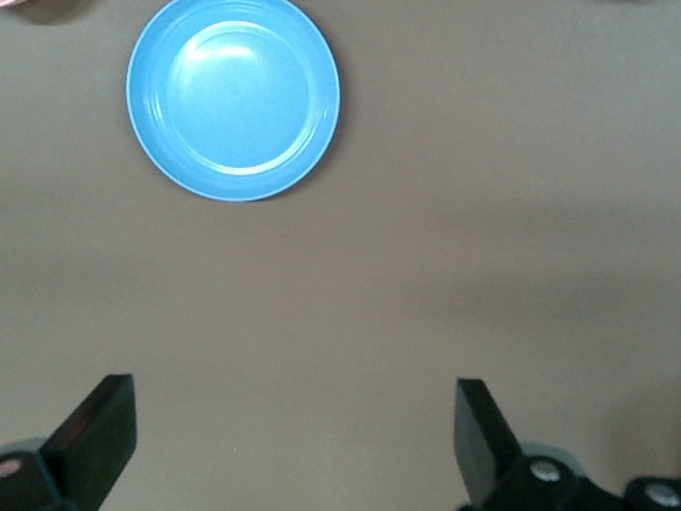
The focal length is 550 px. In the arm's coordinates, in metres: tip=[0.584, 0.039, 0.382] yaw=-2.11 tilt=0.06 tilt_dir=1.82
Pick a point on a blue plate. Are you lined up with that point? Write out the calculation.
Blue plate: at (234, 78)
Going straight down, the gripper lands at: (337, 192)
Offset right in the picture ≈ -0.096 m
Offset up in the picture ≈ 0.112 m
Picture right, in the arm's axes = (cos(yaw), sin(yaw)) = (cos(-2.11), sin(-2.11)) = (-0.513, -0.858)
Picture up, in the arm's axes = (-sin(yaw), cos(yaw)) = (0.858, -0.513)
Move = offset right × picture right + offset up × picture up = -0.096 × (-0.513, -0.858) + 0.112 × (0.858, -0.513) = (0.145, 0.025) m
Target = tip + move = (0.584, 0.039) + (0.145, 0.025) = (0.729, 0.064) m
Distance to move = √(0.145² + 0.025²) = 0.147 m
Lined up (within 0.02 m)? 0.147 ≥ 0.02, so no
